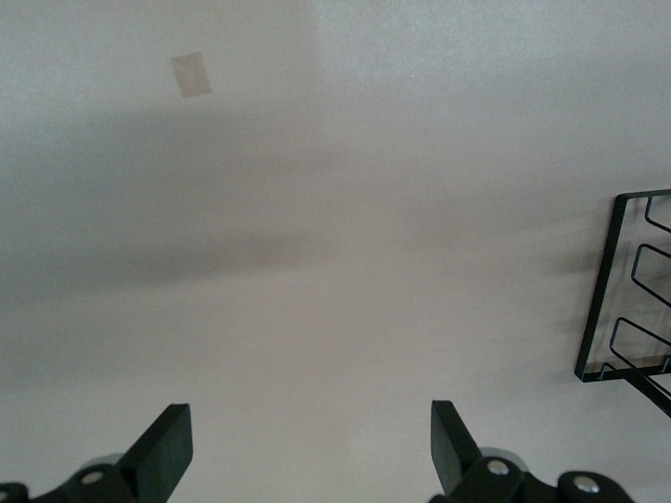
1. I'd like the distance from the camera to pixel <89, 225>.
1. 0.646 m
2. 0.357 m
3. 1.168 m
2
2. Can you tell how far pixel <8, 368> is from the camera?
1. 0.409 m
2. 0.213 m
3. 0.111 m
1
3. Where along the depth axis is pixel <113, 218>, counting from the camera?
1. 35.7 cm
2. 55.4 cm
1
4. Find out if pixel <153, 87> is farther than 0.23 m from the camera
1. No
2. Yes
2
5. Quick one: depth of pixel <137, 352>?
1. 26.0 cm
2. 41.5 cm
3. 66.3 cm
2
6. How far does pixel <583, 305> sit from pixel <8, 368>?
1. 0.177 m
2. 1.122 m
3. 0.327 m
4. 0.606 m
4
